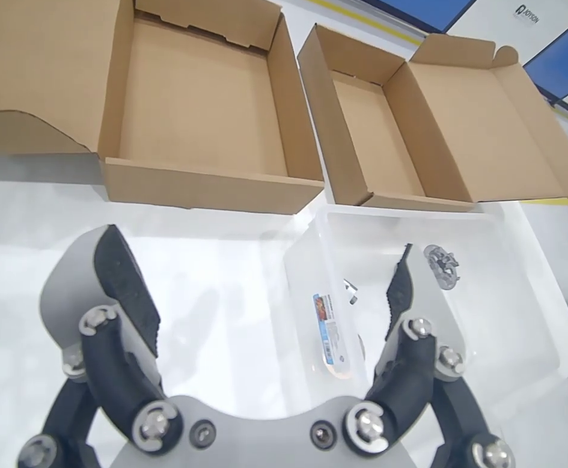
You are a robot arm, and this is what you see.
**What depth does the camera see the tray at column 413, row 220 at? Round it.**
33 centimeters.

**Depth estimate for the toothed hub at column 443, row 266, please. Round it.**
41 centimeters.

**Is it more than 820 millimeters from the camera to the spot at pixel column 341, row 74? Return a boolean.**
False

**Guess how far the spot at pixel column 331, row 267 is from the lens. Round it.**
25 centimeters.

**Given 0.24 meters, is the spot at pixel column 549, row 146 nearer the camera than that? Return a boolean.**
False

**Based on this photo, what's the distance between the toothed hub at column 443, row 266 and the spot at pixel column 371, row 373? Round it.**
18 centimeters.

